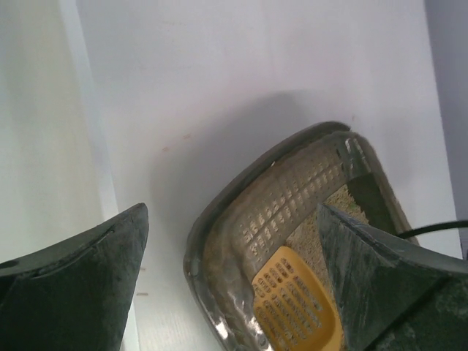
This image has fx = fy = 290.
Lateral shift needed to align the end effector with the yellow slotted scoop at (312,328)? Right 79 mm
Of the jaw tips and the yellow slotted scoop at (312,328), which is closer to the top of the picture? The jaw tips
